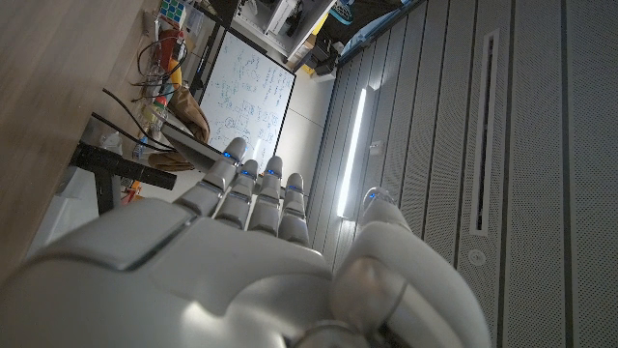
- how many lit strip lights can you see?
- Just one
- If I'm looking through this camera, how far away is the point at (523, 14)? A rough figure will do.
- ~1.2 m.
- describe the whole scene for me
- The view is tilted sideways, with a pale robotic hand filling the foreground and its fingers and thumb spread toward the room. On the left are a wood-look surface, cables, assorted clutter and a whiteboard covered in handwriting. The right side is mostly perforated grey ceiling panels with a bright strip light.
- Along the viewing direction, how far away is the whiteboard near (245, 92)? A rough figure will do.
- ~2.0 m.
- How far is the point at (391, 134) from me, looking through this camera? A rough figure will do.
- ~1.8 m.
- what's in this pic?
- A pale robotic hand with blue-marked fingertips reaches out in a cluttered room, with a written-on whiteboard and a grey panelled ceiling behind it.
